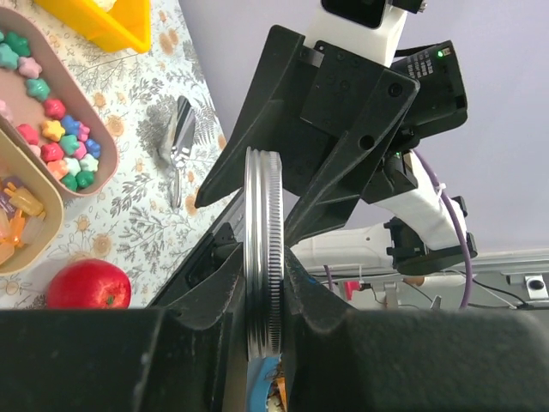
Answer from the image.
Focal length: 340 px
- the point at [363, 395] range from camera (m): 0.030
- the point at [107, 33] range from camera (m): 0.428
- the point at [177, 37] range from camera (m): 0.666
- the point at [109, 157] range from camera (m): 0.414
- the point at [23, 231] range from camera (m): 0.313
